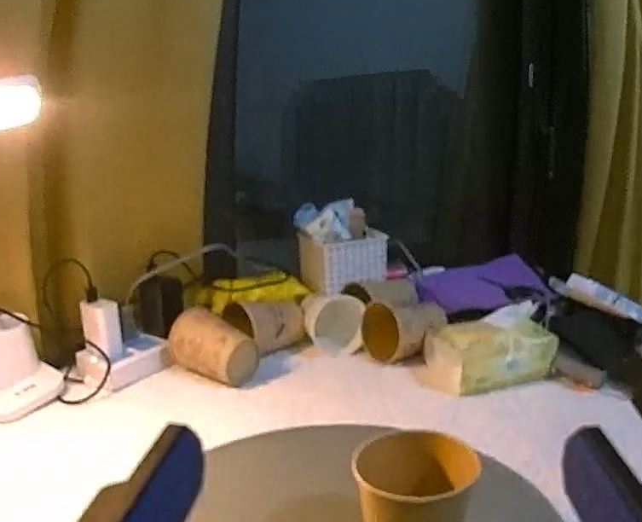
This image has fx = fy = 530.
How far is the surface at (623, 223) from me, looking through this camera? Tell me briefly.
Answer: 108.3 cm, roughly.
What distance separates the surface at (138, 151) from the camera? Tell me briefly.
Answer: Close to 57.7 cm.
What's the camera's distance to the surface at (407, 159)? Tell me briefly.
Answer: It's roughly 110.0 cm from the lens.
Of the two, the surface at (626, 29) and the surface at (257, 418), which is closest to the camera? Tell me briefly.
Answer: the surface at (257, 418)
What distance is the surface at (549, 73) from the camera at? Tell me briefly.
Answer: It's about 114.3 cm away.
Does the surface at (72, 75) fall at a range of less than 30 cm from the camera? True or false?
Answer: false
